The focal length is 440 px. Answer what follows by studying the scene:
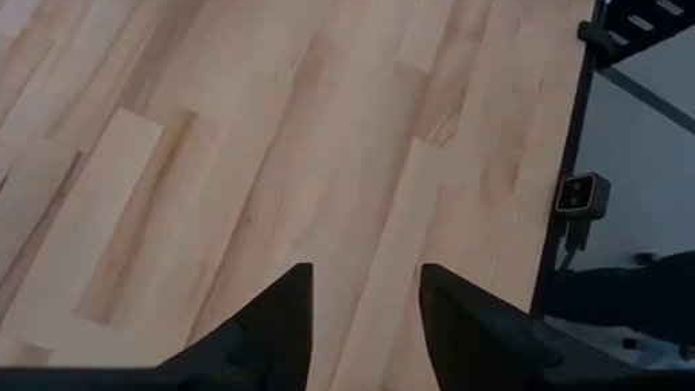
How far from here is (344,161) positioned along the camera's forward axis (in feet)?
1.468

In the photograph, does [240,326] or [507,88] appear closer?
[240,326]

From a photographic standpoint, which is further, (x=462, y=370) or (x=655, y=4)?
(x=655, y=4)

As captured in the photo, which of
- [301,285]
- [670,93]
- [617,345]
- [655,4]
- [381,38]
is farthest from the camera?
[670,93]

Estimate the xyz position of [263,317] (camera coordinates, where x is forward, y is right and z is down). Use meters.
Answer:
(0.073, -0.014, 0.021)

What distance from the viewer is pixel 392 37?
0.497m

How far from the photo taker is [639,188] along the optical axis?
180.2 centimetres

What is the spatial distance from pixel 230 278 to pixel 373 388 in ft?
0.569

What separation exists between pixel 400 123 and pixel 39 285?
36.8 centimetres

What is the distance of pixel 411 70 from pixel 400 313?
26.6cm

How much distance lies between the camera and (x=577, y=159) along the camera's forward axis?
560mm

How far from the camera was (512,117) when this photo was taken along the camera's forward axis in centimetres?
53.6

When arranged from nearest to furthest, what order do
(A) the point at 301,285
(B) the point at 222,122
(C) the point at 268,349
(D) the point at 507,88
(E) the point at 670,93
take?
(C) the point at 268,349 < (A) the point at 301,285 < (B) the point at 222,122 < (D) the point at 507,88 < (E) the point at 670,93

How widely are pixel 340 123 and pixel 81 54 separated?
245 mm

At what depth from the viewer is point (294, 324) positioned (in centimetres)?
7.5

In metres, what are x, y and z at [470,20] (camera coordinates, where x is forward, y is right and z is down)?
(0.542, 0.149, -0.212)

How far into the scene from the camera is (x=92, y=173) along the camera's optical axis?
36.4 centimetres

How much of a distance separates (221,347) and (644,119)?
2243mm

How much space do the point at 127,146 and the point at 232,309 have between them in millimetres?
171

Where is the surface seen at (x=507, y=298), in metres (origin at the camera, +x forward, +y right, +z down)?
(0.486, 0.177, 0.115)

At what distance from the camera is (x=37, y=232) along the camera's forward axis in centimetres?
34.1

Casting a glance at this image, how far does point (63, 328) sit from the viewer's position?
0.335 m

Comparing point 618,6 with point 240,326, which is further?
point 618,6
